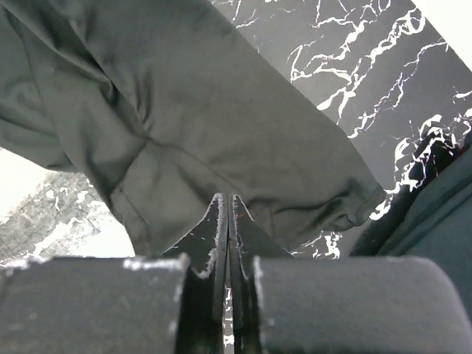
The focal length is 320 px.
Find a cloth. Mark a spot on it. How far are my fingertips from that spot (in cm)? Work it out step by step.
Where the fingertips would meet: at (227, 202), depth ≈ 14.9 cm
Cloth: at (106, 73), depth ≈ 29.7 cm
Ahead = object depth - fingertip depth = 29.7 - 14.9 = 14.8 cm
Right of the fingertips ≈ -11.4 cm
Down from the fingertips ≈ -9.9 cm
Distance = sqrt(ahead^2 + right^2 + down^2) = sqrt(14.8^2 + (-11.4)^2 + (-9.9)^2) = 21.1 cm
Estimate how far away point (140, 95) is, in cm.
30.4
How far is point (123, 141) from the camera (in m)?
0.303
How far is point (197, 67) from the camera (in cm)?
32.2
